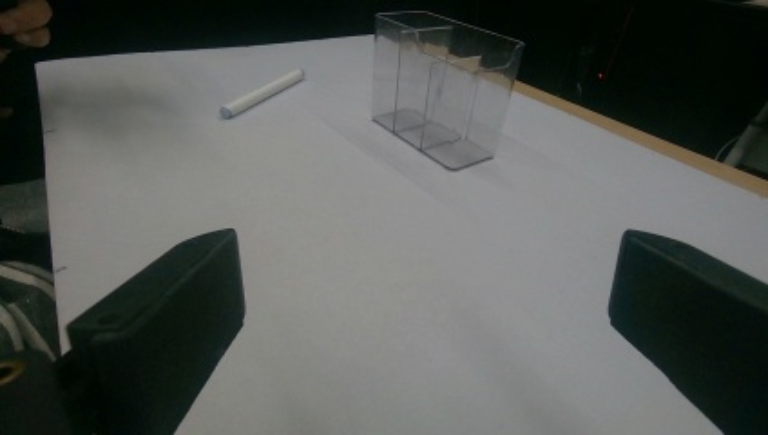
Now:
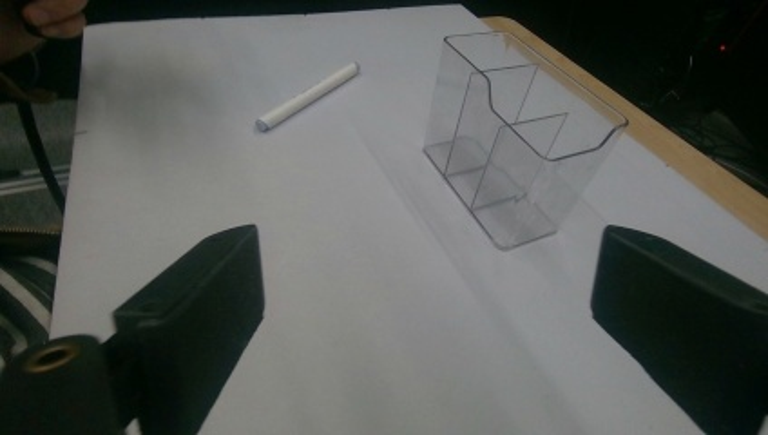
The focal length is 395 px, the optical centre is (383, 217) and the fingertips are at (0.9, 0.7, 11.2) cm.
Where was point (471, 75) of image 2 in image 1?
[401, 32]
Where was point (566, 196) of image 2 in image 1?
[489, 133]
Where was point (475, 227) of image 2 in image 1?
[427, 160]
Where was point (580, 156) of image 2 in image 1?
[495, 71]
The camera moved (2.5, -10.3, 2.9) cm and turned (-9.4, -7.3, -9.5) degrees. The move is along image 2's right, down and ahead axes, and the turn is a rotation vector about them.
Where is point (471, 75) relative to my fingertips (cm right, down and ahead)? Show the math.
In image 1: (401, 32)
Lens distortion: small
Corrected for the turn = (401, 32) rotated by (9.4, 7.3, 9.5) degrees = (496, -48)
Parallax in y = -48 − 75 = -123 px
Pixels from centre = -48 − 217 = -265 px
Depth = (focal length × move down − pixels from centre × move ahead) ÷ parallax = (395 × (-10.3) − (-265) × 2.9) ÷ (-123) = (-4068.5 − (-768.5)) ÷ (-123) = -3300 ÷ (-123) = 26.8 cm
Right of the camera = (x − centre x) × depth ÷ focal length = (471 − 383) × 26.8 ÷ 395 = 6.0 cm
Down from the camera = (y − centre y) × depth ÷ focal length = (75 − 217) × 26.8 ÷ 395 = -9.6 cm
From the fingertips = (right, down, depth) − fingertips = (6.0, -9.6, 26.8) − (0.9, 0.7, 11.2) = (5.1, -10.3, 15.6) cm
Is that point where the fingertips would close? no
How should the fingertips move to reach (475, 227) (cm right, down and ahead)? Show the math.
In image 1: (427, 160)
Lens distortion: small
Corrected for the turn = (427, 160) rotated by (9.4, 7.3, 9.5) degrees = (497, 103)
Parallax in y = 103 − 227 = -124 px
Pixels from centre = 103 − 217 = -114 px
Depth = (focal length × move down − pixels from centre × move ahead) ÷ parallax = (395 × (-10.3) − (-114) × 2.9) ÷ (-124) = (-4068.5 − (-330.6)) ÷ (-124) = -3737.9 ÷ (-124) = 30.1 cm
Right of the camera = (x − centre x) × depth ÷ focal length = (475 − 383) × 30.1 ÷ 395 = 7.0 cm
Down from the camera = (y − centre y) × depth ÷ focal length = (227 − 217) × 30.1 ÷ 395 = 0.8 cm
From the fingertips = (right, down, depth) − fingertips = (7.0, 0.8, 30.1) − (0.9, 0.7, 11.2) = (6.1, 0.1, 18.9) cm
Is that point where the fingertips would close? no
